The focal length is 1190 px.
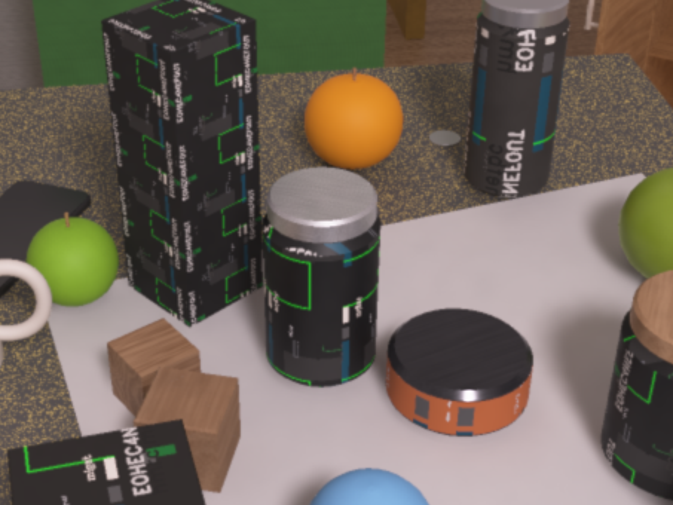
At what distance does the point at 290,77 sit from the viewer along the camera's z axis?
3.562 ft

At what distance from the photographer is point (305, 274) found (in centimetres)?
67.4

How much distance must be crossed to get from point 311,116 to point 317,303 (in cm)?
27.2

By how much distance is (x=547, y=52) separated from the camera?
0.843 metres

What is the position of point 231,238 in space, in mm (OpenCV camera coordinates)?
(-68, -9, 767)

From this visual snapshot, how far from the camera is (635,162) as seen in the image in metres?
0.963

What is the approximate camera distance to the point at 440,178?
0.939 metres

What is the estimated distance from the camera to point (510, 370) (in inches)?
27.18

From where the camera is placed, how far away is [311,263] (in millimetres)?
669

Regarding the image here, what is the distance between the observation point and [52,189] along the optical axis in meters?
0.904

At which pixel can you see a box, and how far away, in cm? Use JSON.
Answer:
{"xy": [186, 152], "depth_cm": 70.4}

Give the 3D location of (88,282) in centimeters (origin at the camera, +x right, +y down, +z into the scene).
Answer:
(-16.1, 2.0, 76.3)

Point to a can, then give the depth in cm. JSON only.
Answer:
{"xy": [458, 372], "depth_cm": 68.8}
